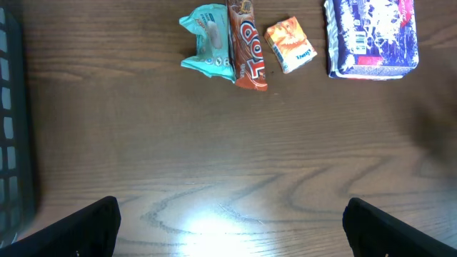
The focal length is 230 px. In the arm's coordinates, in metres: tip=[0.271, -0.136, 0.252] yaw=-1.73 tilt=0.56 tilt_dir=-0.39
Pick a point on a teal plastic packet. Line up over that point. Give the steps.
Teal plastic packet: at (207, 23)
Spot straight below the gripper: (205, 165)
Gap right in the picture ≈ -0.002 m
Gap up in the picture ≈ 0.201 m
Picture right, in the arm's axes = (cos(yaw), sin(yaw)) = (cos(-1.73), sin(-1.73)) = (-0.159, -0.987)
Picture up, in the arm's axes = (-sin(yaw), cos(yaw)) = (0.987, -0.159)
Move = gap right × picture right + gap up × picture up = -0.002 × (-0.159, -0.987) + 0.201 × (0.987, -0.159) = (0.199, -0.030) m
New position = tip + move = (0.271, -0.136) + (0.199, -0.030) = (0.470, -0.166) m
Length of the move = √(0.199² + (-0.030)²) = 0.201 m
Lined up to begin with (within 0.02 m)? 0.201 ≥ 0.02, so no
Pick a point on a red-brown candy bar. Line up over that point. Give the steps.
Red-brown candy bar: at (246, 49)
Spot straight below the gripper: (205, 165)
Gap right in the picture ≈ 0.056 m
Gap up in the picture ≈ 0.170 m
Picture right, in the arm's axes = (cos(yaw), sin(yaw)) = (cos(-1.73), sin(-1.73)) = (-0.159, -0.987)
Picture up, in the arm's axes = (-sin(yaw), cos(yaw)) = (0.987, -0.159)
Move = gap right × picture right + gap up × picture up = 0.056 × (-0.159, -0.987) + 0.170 × (0.987, -0.159) = (0.159, -0.082) m
New position = tip + move = (0.271, -0.136) + (0.159, -0.082) = (0.430, -0.218) m
Length of the move = √(0.159² + (-0.082)²) = 0.179 m
Lined up to begin with (within 0.02 m)? 0.179 ≥ 0.02, so no
